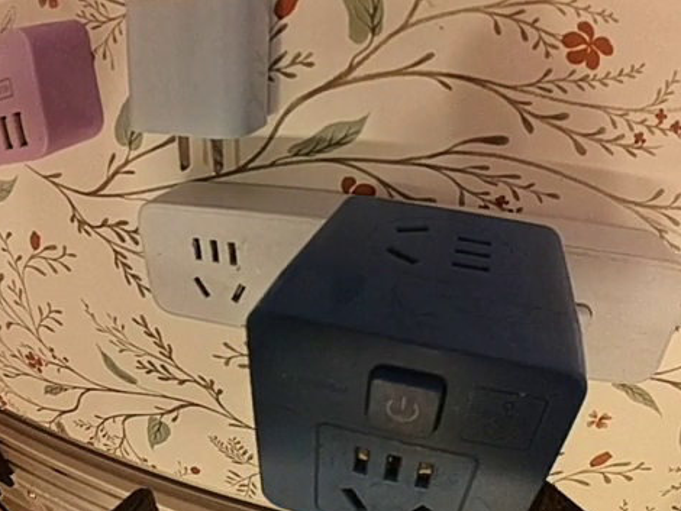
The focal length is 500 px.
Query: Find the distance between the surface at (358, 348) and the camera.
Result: Approximately 3.1in.
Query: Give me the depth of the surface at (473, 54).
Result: Around 5.2in.
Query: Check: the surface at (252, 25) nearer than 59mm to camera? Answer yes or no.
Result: No.
